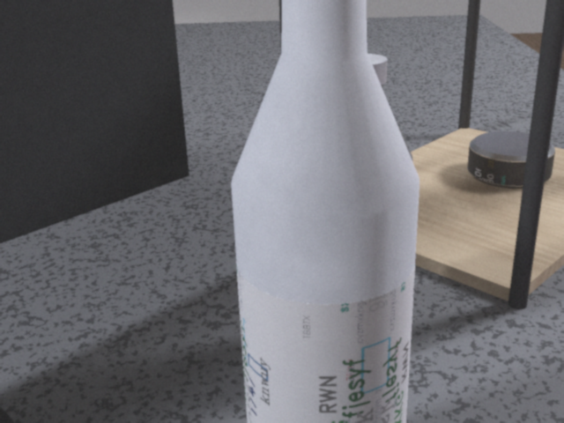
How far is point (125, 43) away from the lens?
462 millimetres

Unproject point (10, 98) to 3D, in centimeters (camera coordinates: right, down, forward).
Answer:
(-16.4, -6.8, 41.7)

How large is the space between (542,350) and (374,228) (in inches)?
11.04

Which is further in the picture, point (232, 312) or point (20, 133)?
point (232, 312)

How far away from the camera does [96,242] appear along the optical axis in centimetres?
64.2

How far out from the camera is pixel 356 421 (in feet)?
0.947

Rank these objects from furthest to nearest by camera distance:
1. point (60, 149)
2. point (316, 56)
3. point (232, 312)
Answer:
point (232, 312)
point (60, 149)
point (316, 56)

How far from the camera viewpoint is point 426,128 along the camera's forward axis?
91.1 centimetres

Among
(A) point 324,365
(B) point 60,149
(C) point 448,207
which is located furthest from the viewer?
(C) point 448,207

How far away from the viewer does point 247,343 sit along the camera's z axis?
0.972 ft

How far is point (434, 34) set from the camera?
4.799 feet

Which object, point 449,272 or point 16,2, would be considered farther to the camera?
point 449,272

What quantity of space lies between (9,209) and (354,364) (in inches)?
10.45

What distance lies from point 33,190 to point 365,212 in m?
0.273

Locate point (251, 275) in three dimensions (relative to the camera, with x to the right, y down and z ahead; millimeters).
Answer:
(-12, 25, 275)

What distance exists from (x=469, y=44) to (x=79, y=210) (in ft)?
1.778

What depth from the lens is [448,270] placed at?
1.848ft

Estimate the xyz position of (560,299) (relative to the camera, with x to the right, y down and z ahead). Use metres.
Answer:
(0.215, 0.067, 0.532)

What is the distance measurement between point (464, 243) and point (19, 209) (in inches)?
14.16

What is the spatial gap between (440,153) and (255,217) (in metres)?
0.569

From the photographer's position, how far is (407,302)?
0.284 m

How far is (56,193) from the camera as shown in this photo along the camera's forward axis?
1.501ft

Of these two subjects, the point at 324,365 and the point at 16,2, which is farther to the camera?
the point at 16,2
